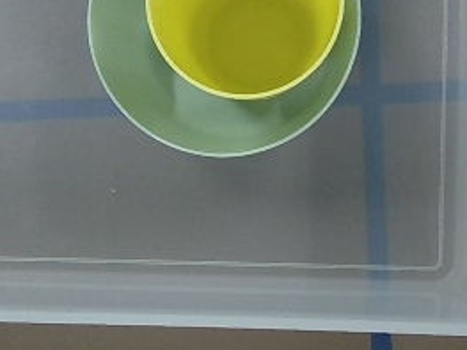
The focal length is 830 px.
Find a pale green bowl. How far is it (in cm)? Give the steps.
Location: (173, 111)
Edge pixels: (87, 19), (359, 19)
Size in pixels = 359 - 87 = 272 px
True size ≈ 11.8 cm
Depth = focal length * true size / size in pixels = 830 * 11.8 / 272 = 36.0 cm
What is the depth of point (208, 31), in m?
0.39
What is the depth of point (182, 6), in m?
0.36
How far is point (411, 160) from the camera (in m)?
0.40
